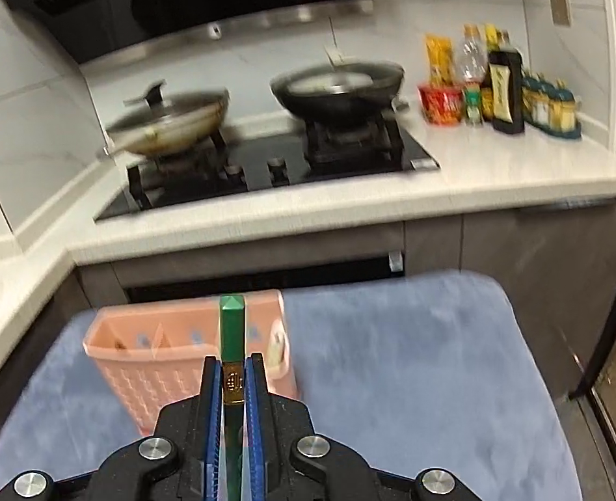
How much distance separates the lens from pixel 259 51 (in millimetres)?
1088

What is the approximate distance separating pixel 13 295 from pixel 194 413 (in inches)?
28.35

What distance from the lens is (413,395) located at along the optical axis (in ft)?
1.352

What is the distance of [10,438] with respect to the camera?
15.27 inches

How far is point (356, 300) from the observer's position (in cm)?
56.3

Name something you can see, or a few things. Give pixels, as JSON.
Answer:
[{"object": "green chopstick", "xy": [232, 326]}]

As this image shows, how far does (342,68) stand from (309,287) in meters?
0.530

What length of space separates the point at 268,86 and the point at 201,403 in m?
1.185

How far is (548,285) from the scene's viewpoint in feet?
2.699

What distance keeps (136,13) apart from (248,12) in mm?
309

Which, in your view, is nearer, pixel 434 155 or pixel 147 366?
pixel 147 366

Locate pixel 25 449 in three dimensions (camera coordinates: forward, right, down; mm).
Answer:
(374, -351, 257)

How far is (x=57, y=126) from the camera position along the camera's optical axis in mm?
923

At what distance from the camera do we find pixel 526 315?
2.841 feet

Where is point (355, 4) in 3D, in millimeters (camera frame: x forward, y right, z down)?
(967, 160, -678)

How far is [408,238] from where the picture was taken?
758 millimetres

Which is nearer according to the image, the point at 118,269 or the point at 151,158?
the point at 118,269

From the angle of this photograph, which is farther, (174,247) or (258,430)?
(174,247)
